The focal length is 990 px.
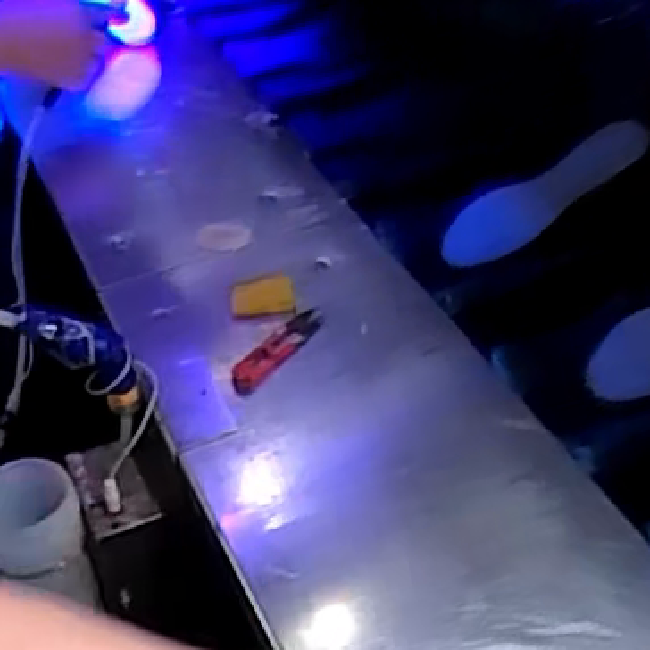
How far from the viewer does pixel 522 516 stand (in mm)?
652

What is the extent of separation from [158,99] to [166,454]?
50.5 centimetres

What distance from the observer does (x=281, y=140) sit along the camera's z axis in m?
0.99

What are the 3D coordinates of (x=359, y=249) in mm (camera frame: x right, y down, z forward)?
(30, -66, 866)

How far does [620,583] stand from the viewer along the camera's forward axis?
2.018 feet

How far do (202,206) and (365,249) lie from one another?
166 millimetres

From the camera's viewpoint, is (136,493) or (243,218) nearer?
(136,493)

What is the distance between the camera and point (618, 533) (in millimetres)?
644

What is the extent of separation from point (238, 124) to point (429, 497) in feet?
1.67

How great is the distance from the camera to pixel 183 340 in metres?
0.77

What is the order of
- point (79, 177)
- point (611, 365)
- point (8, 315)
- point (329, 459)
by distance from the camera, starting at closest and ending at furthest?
1. point (8, 315)
2. point (329, 459)
3. point (611, 365)
4. point (79, 177)

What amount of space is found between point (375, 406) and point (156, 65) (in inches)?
23.95

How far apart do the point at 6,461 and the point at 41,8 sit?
46.5 centimetres

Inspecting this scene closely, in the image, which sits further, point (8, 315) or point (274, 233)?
point (274, 233)

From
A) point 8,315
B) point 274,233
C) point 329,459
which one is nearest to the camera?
point 8,315

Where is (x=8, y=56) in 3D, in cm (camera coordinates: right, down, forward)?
(-30.5, -25.8, 94.3)

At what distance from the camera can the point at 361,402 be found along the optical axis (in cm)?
72.5

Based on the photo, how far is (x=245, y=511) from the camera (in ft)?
2.15

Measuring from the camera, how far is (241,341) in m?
0.77

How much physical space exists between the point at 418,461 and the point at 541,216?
1.106 feet

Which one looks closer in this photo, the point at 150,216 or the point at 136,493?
the point at 136,493

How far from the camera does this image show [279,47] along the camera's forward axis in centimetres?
128.8

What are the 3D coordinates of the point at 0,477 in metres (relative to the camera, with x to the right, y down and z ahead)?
(-0.239, 0.112, 0.723)
